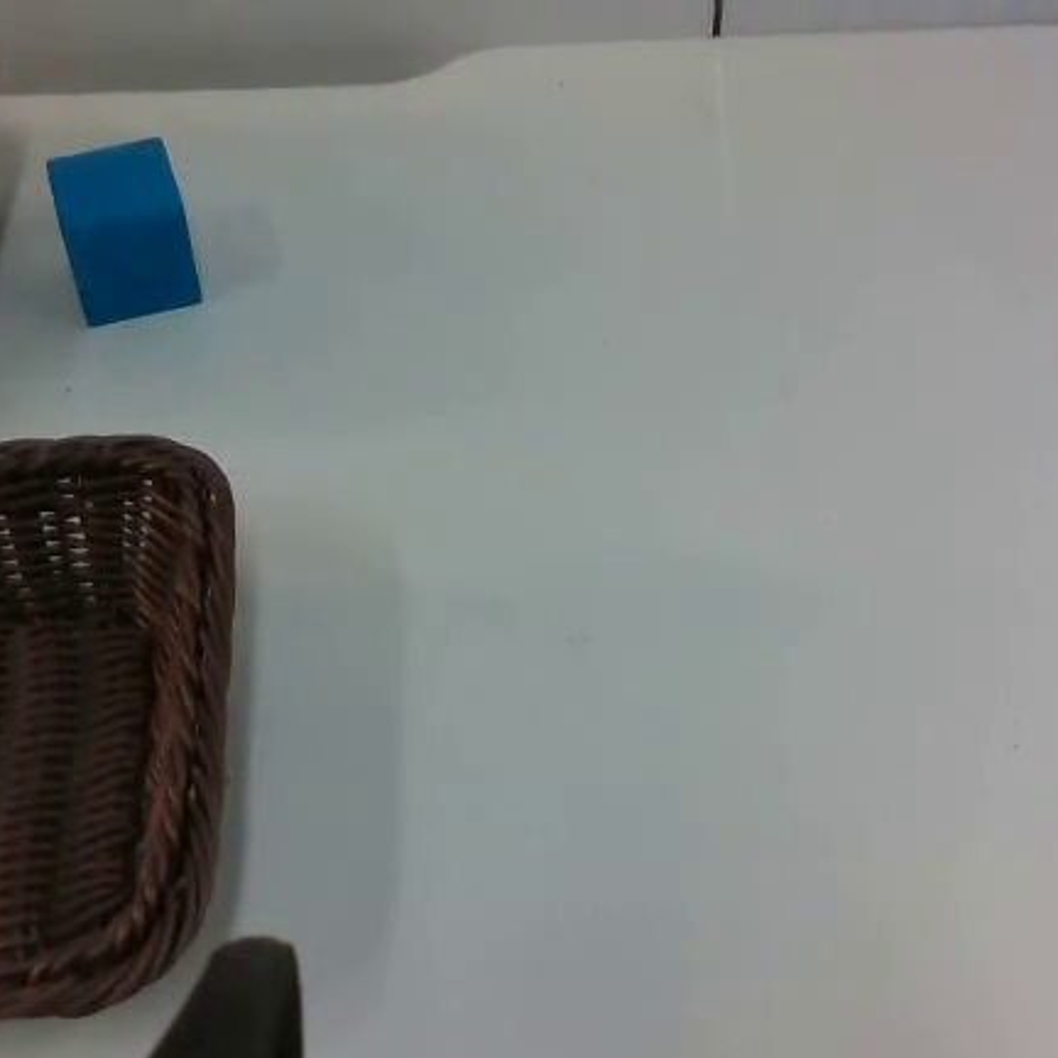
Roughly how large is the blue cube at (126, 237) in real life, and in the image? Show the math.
True size ~ 6.7 cm
Edge pixels: (106, 147), (143, 314)
Apparent size = sqrt((143 - 106)**2 + (314 - 147)**2) = 171 px
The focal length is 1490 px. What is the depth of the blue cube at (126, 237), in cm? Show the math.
Distance from the camera = focal length * true size / apparent size = 1490 * 6.7 / 171 = 58.4 cm
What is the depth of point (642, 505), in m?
0.529
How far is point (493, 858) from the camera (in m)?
0.443
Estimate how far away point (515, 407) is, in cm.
56.8
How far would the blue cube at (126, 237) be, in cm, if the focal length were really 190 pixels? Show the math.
Distance from the camera = focal length * true size / apparent size = 190 * 6.7 / 171 = 7.4 cm
